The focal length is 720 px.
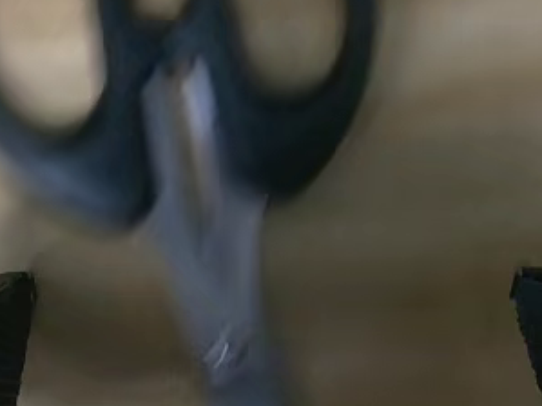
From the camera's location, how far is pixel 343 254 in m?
0.11

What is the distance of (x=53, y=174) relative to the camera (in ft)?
0.33

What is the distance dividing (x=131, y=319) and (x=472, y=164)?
0.06 metres

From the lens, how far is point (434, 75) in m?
0.11

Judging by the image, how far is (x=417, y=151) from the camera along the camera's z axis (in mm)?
111

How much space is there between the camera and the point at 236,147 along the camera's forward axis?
0.335 ft

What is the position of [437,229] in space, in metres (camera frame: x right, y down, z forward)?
(0.025, 0.004, 0.109)

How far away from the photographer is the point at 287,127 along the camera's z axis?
4.10 inches

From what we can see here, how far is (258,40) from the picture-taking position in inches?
4.28

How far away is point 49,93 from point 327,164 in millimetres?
42

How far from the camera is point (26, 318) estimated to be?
3.54 inches

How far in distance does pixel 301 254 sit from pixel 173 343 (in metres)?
0.02

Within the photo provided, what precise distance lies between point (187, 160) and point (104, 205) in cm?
1.3

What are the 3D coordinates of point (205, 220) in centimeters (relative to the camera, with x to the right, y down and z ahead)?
(-0.9, 0.3, 10.2)

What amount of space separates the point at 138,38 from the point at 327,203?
3.6 centimetres

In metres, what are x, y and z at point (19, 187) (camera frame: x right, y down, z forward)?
(-0.036, -0.002, 0.101)

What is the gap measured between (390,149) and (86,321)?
52 mm

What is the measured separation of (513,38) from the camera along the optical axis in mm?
117
